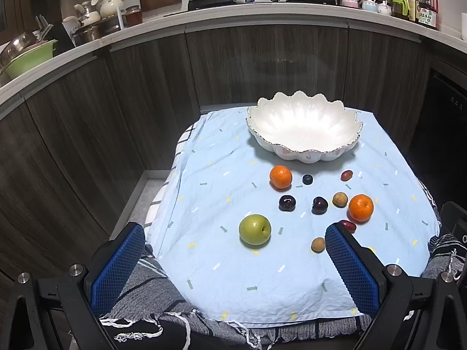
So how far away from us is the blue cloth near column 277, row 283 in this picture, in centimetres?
Roughly 26.9 centimetres.
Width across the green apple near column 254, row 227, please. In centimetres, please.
Roughly 4.8 centimetres.
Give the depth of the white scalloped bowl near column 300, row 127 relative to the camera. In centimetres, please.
Roughly 57.4 centimetres.
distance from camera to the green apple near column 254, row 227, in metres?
Roughly 0.309 metres.
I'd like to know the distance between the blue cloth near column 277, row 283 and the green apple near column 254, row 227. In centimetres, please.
Roughly 9.1 centimetres.
